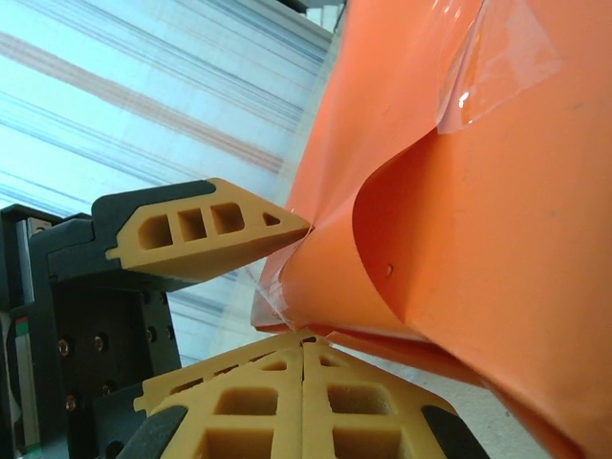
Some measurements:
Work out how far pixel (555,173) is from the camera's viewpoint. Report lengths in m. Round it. ~0.04 m.
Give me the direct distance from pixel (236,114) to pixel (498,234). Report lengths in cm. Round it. ~70 cm.
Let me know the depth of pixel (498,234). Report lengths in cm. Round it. ~5 cm.
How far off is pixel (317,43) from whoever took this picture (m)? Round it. ~0.70 m.
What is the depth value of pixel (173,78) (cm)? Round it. ~66 cm.
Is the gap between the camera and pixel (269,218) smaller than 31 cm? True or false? True.
